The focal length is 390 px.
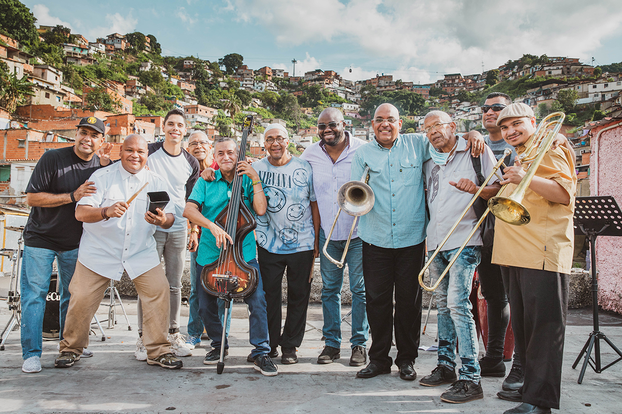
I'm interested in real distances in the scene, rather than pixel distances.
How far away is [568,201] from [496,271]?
122cm

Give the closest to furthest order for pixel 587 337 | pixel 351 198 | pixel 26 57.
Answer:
pixel 351 198 → pixel 587 337 → pixel 26 57

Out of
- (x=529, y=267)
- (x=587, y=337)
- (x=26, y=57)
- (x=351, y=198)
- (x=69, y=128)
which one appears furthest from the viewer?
(x=26, y=57)

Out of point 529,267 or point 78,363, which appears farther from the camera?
point 78,363

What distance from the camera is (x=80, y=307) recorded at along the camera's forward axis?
3512 mm

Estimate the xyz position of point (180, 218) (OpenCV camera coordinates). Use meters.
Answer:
(-1.43, 0.12, 4.28)

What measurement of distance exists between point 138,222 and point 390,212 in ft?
7.75

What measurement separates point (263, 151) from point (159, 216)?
206ft

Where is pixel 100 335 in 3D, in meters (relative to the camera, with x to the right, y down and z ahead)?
(-2.53, 1.55, 4.70)

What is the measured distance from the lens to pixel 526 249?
9.01ft

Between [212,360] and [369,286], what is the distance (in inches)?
65.6

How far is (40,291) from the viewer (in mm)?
3609

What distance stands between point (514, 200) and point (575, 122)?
240 ft

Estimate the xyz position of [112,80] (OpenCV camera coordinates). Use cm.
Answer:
(-3694, -2345, 7244)

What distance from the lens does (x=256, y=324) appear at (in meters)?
3.60

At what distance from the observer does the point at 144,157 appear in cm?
381

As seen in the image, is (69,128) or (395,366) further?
(69,128)

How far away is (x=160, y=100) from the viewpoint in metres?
75.1

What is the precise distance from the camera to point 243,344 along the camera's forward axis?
14.6ft

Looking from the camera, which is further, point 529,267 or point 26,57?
point 26,57

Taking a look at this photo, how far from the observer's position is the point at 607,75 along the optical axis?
7869cm

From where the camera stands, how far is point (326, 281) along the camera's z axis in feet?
12.9

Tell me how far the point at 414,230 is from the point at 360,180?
25.5 inches
